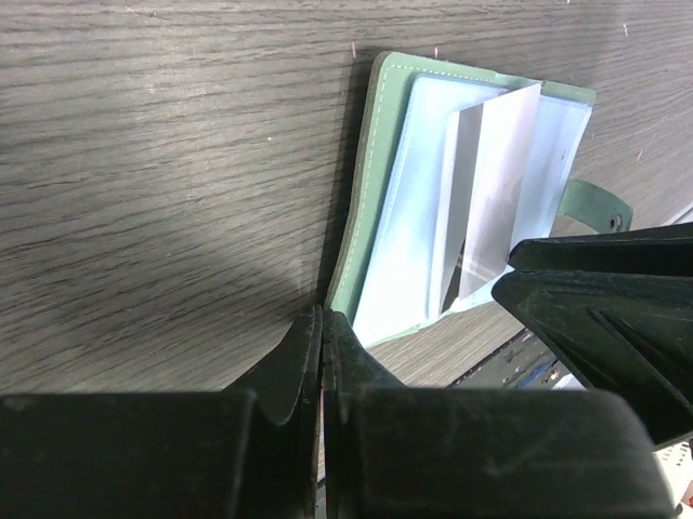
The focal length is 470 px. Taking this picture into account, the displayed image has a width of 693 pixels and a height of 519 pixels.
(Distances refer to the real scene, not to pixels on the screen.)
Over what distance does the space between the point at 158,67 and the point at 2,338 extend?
63 millimetres

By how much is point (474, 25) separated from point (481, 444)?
153 millimetres

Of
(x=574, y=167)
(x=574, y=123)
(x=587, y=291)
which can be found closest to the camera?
(x=587, y=291)

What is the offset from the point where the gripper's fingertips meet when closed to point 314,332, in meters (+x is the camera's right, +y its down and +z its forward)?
(0.001, 0.000, -0.030)

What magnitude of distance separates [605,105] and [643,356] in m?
0.148

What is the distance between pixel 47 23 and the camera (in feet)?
0.249

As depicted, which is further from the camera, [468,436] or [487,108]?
[487,108]

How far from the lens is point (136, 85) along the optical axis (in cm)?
9.0

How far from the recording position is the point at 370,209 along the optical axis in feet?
0.480

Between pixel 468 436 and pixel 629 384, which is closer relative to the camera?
pixel 468 436

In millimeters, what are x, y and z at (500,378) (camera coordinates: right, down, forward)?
(104, 81, 318)

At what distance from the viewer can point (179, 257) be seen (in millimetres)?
112

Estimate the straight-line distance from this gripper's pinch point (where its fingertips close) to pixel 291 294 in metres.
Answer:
0.012

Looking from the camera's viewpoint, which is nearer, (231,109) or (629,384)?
(231,109)

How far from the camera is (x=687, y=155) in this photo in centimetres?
42.2

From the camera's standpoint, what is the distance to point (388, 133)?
0.138 meters

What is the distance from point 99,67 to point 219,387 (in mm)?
93

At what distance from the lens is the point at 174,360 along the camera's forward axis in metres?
0.124

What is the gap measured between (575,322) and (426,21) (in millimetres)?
121

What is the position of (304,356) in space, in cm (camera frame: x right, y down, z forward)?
(-0.9, 2.1, 10.1)

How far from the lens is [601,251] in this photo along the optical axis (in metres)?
0.195

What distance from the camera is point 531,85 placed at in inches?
6.97

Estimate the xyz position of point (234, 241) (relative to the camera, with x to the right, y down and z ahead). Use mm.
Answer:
(-29, -5, 121)

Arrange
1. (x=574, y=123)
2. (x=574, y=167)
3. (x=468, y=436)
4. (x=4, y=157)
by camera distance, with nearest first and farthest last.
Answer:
(x=468, y=436) < (x=4, y=157) < (x=574, y=123) < (x=574, y=167)

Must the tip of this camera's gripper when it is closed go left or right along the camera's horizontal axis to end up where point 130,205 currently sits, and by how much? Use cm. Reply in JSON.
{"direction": "left", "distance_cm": 3.7}

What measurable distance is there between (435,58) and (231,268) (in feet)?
0.295

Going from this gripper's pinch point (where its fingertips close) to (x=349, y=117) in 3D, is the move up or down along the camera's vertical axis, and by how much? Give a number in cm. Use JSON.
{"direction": "up", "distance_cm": 5.9}
